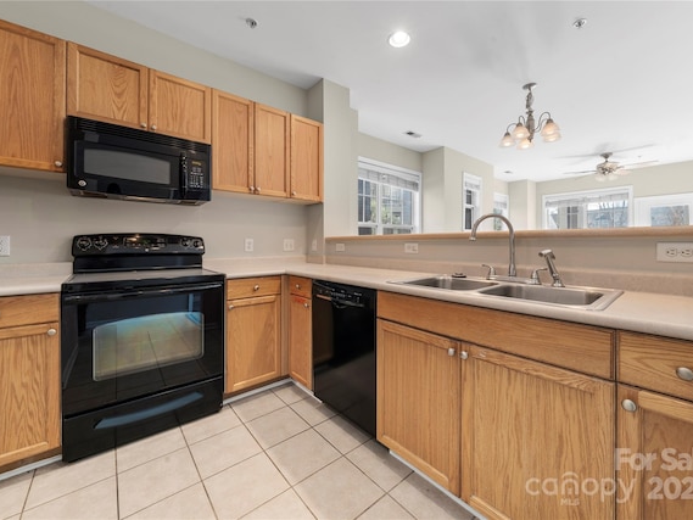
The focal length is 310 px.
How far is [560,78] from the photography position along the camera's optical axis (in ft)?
9.45

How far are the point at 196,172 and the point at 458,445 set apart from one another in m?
2.16

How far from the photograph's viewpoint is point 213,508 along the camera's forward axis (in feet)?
4.20

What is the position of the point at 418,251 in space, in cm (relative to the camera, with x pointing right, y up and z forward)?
(51, 6, 216)

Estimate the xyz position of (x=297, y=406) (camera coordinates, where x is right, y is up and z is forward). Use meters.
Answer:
(-0.33, -0.99, 2.08)

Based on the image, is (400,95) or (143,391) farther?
(400,95)

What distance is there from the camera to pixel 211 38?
7.67ft

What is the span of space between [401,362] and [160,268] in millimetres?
1774

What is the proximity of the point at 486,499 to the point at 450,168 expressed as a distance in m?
4.74

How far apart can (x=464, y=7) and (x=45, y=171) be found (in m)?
2.72

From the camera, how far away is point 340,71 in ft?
9.10

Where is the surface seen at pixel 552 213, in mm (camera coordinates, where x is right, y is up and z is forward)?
(4976, 1119, 7325)

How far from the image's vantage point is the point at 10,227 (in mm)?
1805

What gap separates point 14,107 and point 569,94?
14.6 ft

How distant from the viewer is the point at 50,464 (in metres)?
1.53

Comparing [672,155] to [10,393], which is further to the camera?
[672,155]

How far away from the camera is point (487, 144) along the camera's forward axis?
15.6ft

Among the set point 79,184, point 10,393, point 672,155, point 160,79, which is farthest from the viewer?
point 672,155

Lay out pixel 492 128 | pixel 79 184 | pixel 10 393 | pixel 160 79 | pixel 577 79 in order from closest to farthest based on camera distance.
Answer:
pixel 10 393, pixel 79 184, pixel 160 79, pixel 577 79, pixel 492 128

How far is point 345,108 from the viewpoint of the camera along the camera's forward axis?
3.06m

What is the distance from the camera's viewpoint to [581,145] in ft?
15.6

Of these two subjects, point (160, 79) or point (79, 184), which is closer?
point (79, 184)

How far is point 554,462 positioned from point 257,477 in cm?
124
